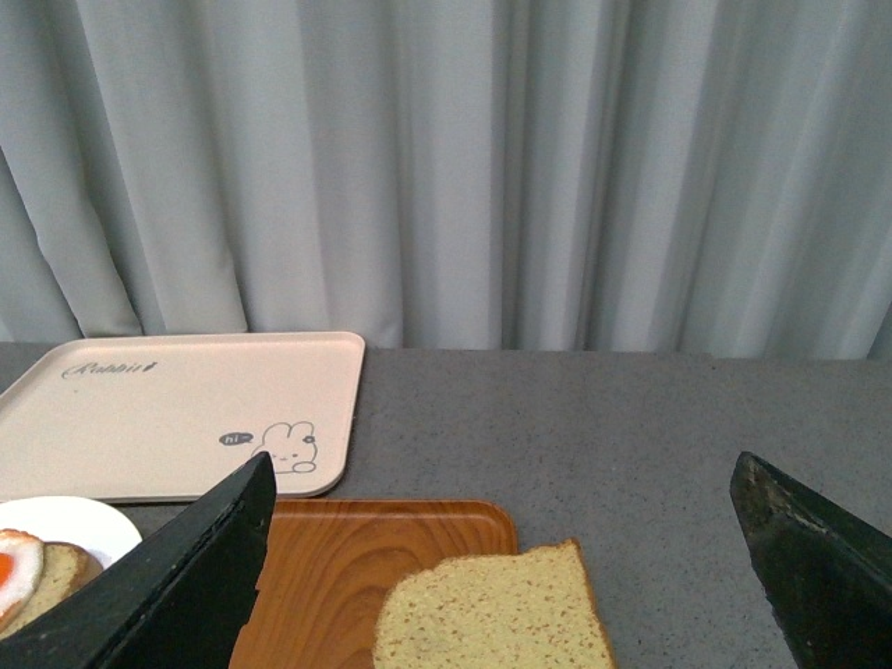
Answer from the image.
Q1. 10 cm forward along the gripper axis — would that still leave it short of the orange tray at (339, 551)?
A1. yes

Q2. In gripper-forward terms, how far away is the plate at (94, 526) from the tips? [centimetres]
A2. 21.6 cm

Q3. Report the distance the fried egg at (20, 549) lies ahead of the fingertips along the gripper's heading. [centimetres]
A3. 17.8 cm

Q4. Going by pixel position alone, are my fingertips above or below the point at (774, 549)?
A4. above

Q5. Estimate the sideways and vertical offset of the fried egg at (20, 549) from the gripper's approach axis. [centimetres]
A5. left 30.1 cm, down 24.3 cm

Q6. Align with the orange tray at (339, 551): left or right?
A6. left

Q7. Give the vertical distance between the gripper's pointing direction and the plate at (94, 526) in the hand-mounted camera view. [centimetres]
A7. down 26.4 cm

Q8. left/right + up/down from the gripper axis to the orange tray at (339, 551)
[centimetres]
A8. left 9.1 cm, down 28.3 cm

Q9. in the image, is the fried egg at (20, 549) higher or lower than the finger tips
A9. lower

